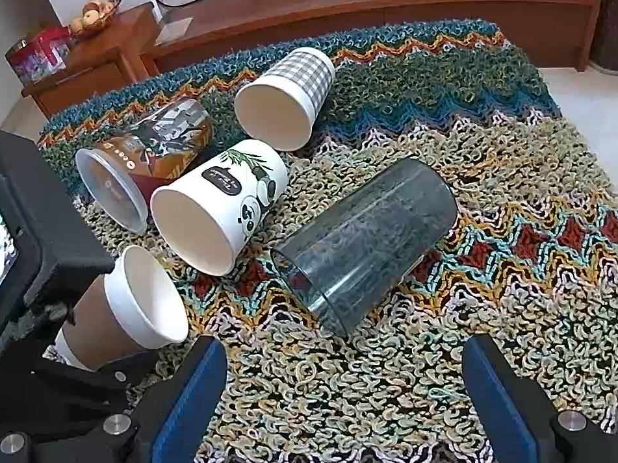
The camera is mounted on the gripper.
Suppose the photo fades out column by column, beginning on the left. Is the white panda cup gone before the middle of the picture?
yes
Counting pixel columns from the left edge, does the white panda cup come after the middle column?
no
